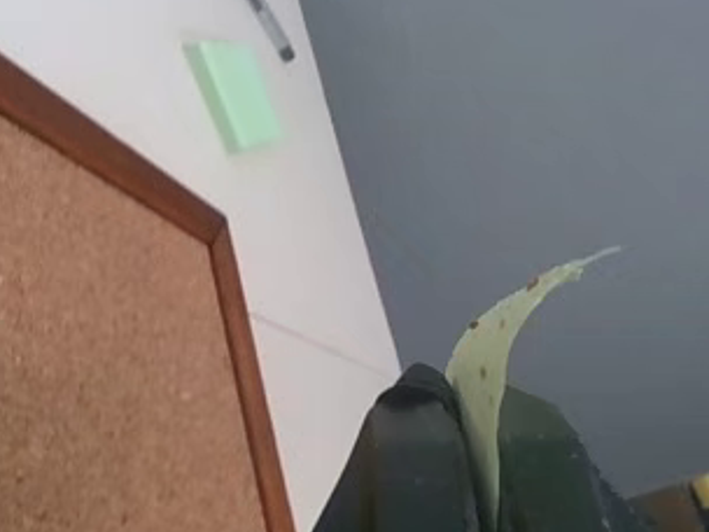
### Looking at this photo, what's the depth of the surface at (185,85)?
The camera is separated from the surface at (185,85) by 40.0 centimetres.

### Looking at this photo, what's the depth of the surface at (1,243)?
The camera is separated from the surface at (1,243) by 21.3 centimetres.

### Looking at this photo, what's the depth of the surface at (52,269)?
The camera is separated from the surface at (52,269) by 22.9 centimetres.

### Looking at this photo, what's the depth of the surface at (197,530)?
The camera is separated from the surface at (197,530) by 24.7 centimetres.

